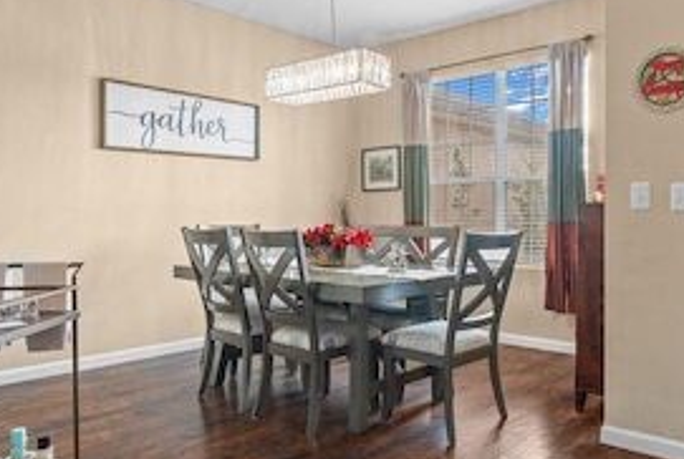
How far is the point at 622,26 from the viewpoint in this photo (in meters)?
2.47

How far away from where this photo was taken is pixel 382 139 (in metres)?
5.82

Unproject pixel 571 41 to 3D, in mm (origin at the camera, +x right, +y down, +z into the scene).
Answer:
(1779, -1442, 4214)

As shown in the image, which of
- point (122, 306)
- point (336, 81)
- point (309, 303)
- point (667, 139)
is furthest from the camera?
point (122, 306)

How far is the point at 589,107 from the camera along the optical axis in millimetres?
4169

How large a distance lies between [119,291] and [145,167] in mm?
920

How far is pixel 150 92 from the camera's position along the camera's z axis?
4.84 m

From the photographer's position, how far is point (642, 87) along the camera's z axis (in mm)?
2404

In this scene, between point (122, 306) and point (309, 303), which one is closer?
point (309, 303)

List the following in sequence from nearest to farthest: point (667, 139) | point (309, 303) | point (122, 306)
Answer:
point (667, 139), point (309, 303), point (122, 306)

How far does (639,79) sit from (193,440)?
2638 mm

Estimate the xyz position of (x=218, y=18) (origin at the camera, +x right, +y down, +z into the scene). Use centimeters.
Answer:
(-93, -177, 521)

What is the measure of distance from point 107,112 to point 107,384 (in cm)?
188

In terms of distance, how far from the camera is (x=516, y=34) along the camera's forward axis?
4669 mm

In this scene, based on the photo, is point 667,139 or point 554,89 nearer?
point 667,139

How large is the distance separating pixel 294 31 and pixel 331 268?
10.0 ft

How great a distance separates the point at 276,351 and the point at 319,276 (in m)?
0.45

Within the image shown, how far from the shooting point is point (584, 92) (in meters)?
4.15

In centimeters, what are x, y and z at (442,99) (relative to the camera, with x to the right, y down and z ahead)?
(98, -120, 531)

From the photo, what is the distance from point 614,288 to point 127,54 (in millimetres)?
3851

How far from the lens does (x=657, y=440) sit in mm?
2395

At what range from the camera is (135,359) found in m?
4.73
